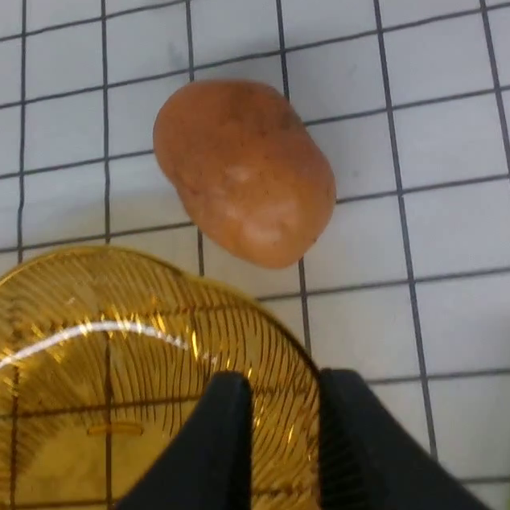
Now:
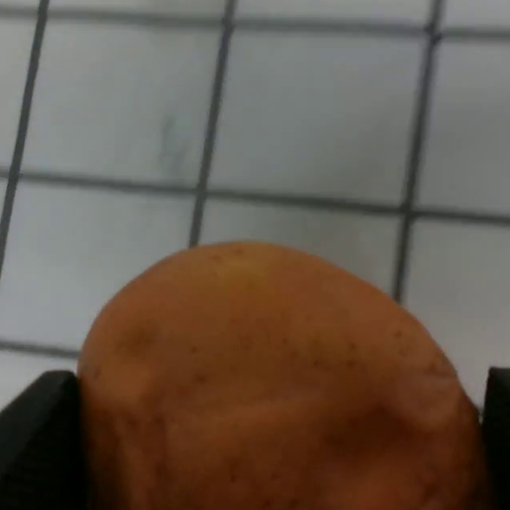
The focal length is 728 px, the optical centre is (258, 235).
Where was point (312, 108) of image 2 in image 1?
[232, 19]
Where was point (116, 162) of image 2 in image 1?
[149, 66]
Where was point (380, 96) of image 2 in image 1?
[260, 6]
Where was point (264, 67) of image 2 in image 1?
[207, 8]
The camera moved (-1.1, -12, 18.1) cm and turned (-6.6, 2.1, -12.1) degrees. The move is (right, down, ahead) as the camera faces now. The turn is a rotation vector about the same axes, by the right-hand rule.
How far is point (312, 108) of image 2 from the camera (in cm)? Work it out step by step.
Match in image 1: (232, 19)
Lens distortion: small
Corrected for the turn = (232, 19) rotated by (6.6, -2.1, 12.1) degrees = (261, -79)
Disparity in y = -79 − 108 = -187 px
Pixels from centre = -79 − 235 = -314 px
Depth = (focal length × move down − pixels from centre × move ahead) ÷ disparity = (728 × (-12) − (-314) × 18.1) ÷ (-187) = (-8736 − (-5683.4)) ÷ (-187) = -3052.6 ÷ (-187) = 16.3 cm
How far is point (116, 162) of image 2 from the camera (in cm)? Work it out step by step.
Match in image 1: (149, 66)
Lens distortion: small
Corrected for the turn = (149, 66) rotated by (6.6, -2.1, 12.1) degrees = (166, -49)
Disparity in y = -49 − 162 = -211 px
Pixels from centre = -49 − 235 = -284 px
Depth = (focal length × move down − pixels from centre × move ahead) ÷ disparity = (728 × (-12) − (-284) × 18.1) ÷ (-211) = (-8736 − (-5140.4)) ÷ (-211) = -3595.6 ÷ (-211) = 17.0 cm
